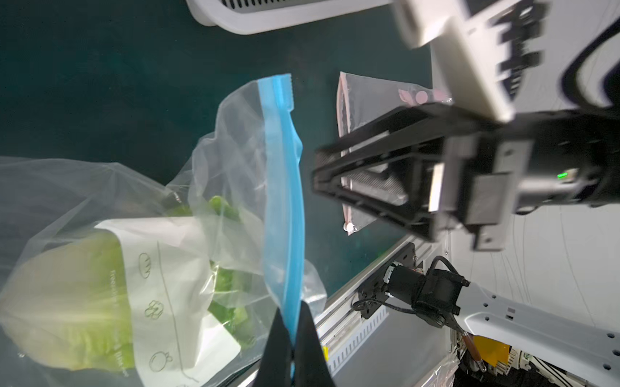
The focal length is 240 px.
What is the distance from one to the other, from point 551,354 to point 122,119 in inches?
22.52

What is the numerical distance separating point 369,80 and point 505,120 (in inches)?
12.22

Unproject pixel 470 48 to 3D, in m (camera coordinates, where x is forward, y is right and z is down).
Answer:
(0.116, 0.075, -0.064)

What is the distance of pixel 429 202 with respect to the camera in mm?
156

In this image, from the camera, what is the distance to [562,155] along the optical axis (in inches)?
6.16

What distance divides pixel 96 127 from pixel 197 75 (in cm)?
10.7

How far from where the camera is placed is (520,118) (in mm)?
153

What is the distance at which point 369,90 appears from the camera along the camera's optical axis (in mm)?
419

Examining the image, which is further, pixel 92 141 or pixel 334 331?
pixel 334 331

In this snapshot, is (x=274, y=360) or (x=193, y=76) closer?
(x=274, y=360)

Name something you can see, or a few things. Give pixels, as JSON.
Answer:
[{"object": "blue zip strip", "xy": [282, 180]}]

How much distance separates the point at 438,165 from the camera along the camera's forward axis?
15.3 cm

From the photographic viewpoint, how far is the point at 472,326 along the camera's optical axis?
42.2cm

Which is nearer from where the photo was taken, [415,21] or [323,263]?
[415,21]

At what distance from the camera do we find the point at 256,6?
0.907 ft

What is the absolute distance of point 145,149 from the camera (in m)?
0.229

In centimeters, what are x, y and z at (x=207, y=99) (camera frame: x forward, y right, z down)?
(26.0, -11.6, -10.0)

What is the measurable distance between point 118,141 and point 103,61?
6.7 cm
